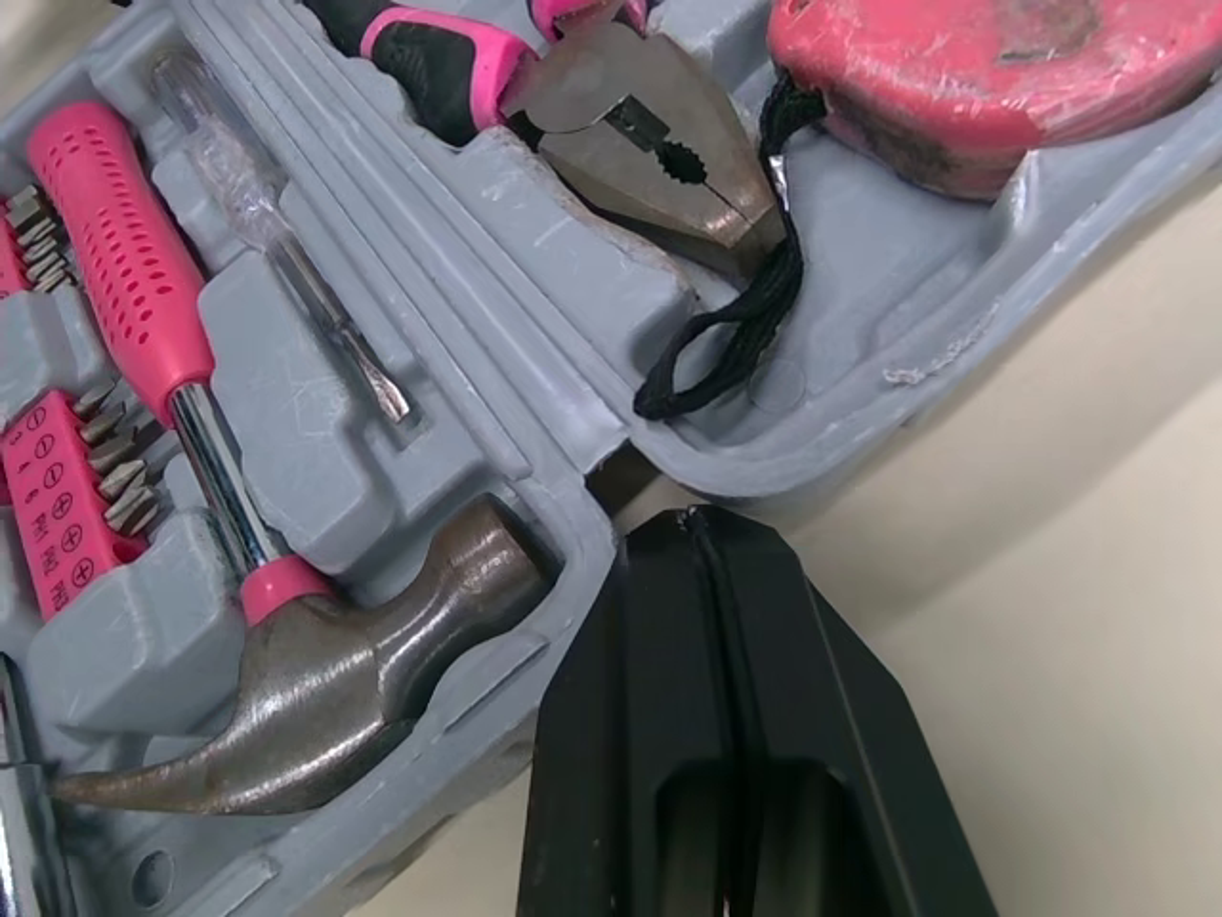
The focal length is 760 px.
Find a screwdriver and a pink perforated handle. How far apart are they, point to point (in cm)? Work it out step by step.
Screwdriver: at (231, 161), depth: about 14.8 cm
Pink perforated handle: at (142, 276), depth: about 14.2 cm
Difference in the image plane: about 2.8 cm
Depth difference = 14.8 - 14.2 = 0.6 cm
Straight-line distance = sqrt(difference in the image plane^2 + depth difference^2) = sqrt(2.8^2 + 0.6^2) = 2.9 cm
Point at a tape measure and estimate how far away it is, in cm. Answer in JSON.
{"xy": [940, 86], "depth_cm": 9.1}
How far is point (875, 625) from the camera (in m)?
0.095
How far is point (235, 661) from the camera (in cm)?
11.2
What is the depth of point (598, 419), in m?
0.097
